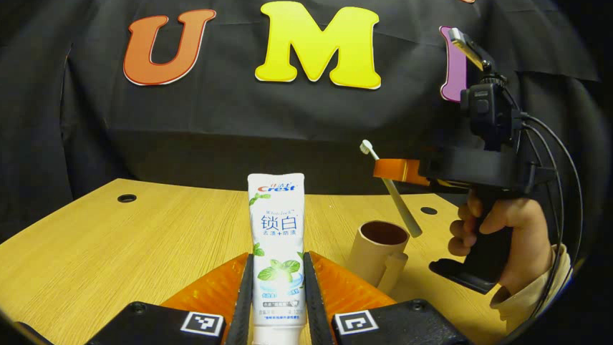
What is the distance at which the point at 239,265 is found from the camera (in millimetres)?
120

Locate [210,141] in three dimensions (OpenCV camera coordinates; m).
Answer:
(-0.252, -0.092, 0.558)

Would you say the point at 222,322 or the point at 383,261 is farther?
the point at 383,261

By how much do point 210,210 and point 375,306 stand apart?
478mm

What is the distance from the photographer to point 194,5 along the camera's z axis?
44.7cm

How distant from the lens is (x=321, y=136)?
604 millimetres

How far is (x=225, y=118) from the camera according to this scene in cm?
55.0

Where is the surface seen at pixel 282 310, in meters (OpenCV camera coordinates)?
(-0.010, 0.084, 0.102)

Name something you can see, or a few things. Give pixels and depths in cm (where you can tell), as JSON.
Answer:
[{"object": "pale toothbrush", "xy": [390, 186]}, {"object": "tan cup", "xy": [377, 253], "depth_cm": 25.8}, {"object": "white toothpaste tube", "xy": [277, 235], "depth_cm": 12.5}, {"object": "wooden desktop", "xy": [111, 243], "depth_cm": 27.3}]

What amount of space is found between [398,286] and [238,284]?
11.65 inches

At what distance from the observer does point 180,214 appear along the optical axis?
441 mm

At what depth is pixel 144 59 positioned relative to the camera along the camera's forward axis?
45.3 centimetres

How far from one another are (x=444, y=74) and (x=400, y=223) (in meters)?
0.528

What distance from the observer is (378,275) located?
26.2 centimetres

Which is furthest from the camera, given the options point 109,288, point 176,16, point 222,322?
point 176,16

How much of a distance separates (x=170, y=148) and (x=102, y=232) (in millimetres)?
330

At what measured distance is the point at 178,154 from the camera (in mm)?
558
